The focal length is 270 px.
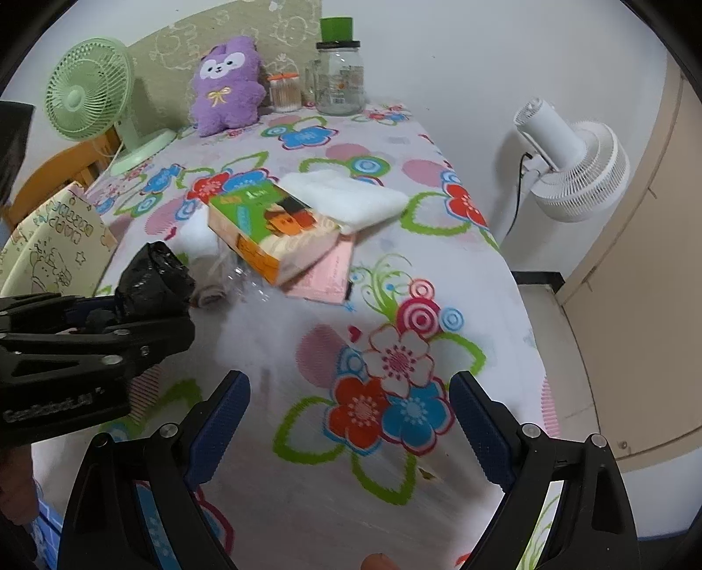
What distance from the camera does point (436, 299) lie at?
170 mm

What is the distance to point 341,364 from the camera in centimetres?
14.7

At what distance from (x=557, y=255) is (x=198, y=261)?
125.1 cm

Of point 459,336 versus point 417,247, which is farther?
point 417,247

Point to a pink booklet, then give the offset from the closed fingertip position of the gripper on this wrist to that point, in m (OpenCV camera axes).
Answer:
(328, 276), offset (-0.014, -0.052, 0.043)

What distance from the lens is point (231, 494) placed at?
4.10 inches

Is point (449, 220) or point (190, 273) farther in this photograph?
point (449, 220)

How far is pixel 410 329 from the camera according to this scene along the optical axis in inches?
6.23

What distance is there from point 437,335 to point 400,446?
6.9 cm

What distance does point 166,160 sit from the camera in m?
0.34

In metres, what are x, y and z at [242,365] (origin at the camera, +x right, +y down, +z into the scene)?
(-0.062, 0.038, 0.147)

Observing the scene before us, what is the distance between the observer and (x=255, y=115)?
1.235ft

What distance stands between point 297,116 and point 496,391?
1.587 feet

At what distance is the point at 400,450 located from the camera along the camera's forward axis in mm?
120

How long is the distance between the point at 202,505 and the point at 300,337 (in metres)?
0.12

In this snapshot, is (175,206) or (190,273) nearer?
(190,273)

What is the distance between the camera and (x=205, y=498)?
0.10 meters

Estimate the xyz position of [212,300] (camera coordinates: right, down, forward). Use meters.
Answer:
(-0.095, 0.000, 0.172)
